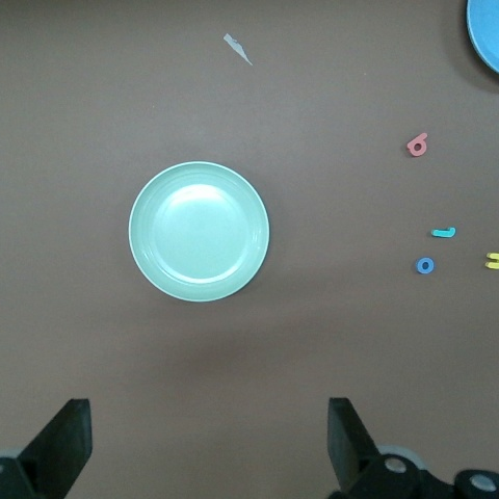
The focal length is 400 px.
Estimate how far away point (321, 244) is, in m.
0.597
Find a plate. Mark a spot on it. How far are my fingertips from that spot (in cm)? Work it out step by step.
Where the fingertips would meet: pixel (210, 406), depth ≈ 16.4 cm
Plate: pixel (199, 226), depth ≈ 58.6 cm
Ahead = object depth − fingertip depth = 58.6 − 16.4 = 42.2 cm
Right of the fingertips ≈ -4.3 cm
Down from the fingertips ≈ -10.3 cm
Distance = √(ahead² + right² + down²) = √(42.2² + (-4.3)² + (-10.3)²) = 43.7 cm
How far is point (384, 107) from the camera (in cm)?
57.2
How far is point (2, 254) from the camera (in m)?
0.590
